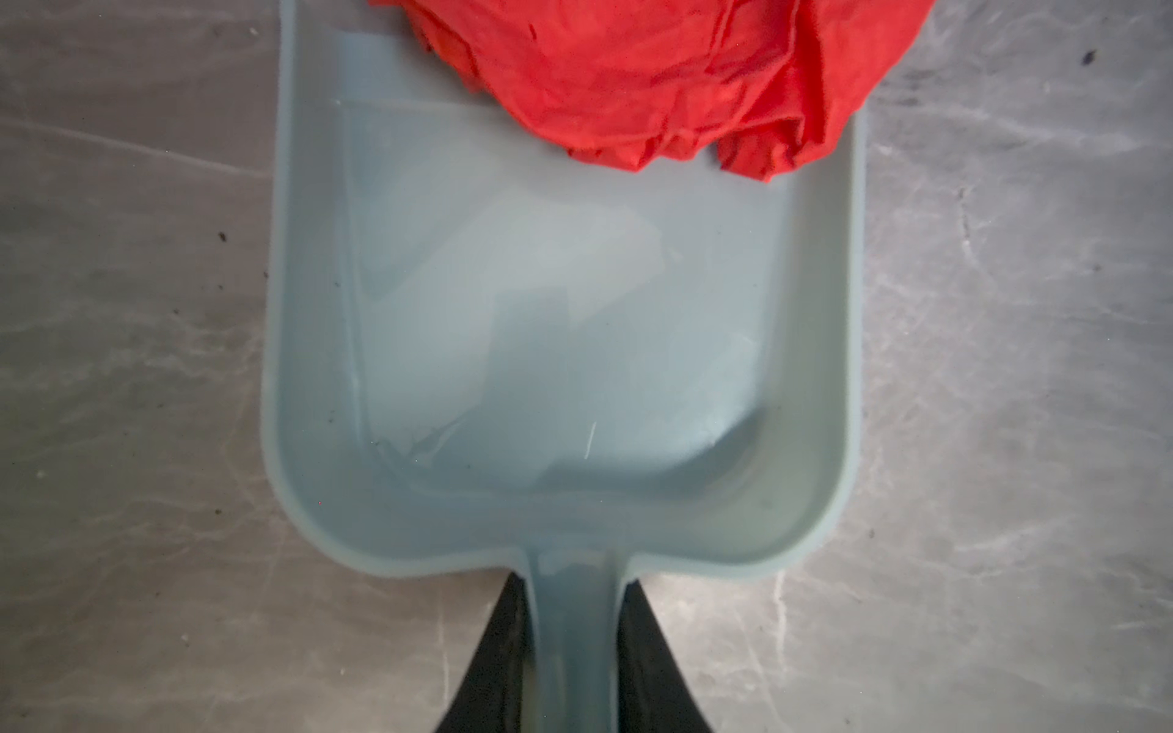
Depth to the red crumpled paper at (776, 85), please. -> around 8.8 centimeters
